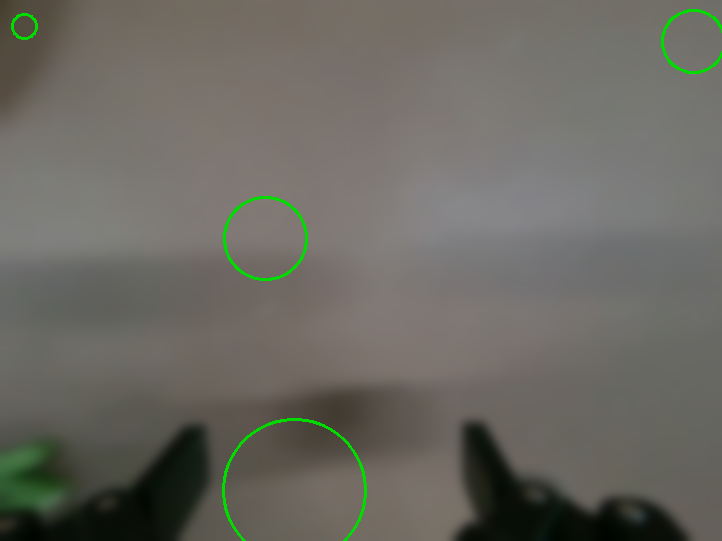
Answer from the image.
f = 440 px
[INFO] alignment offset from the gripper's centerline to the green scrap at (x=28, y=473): 138 mm to the left / 34 mm down
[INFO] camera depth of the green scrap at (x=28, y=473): 193 mm
